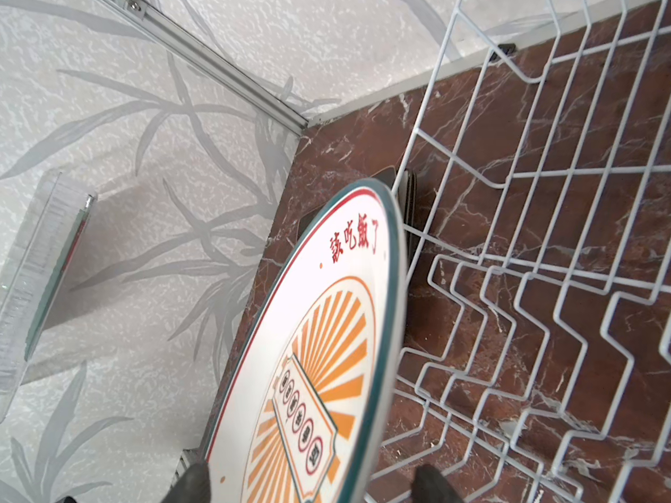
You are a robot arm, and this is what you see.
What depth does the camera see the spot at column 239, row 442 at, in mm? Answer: Its depth is about 194 mm.
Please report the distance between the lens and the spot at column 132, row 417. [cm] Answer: The camera is 66.9 cm from the spot at column 132, row 417.
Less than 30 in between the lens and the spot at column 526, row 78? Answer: yep
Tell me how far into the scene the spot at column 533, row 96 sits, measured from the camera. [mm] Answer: About 405 mm from the camera.
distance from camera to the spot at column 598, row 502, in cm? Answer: It's 25.6 cm away.
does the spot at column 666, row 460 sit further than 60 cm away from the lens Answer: nope
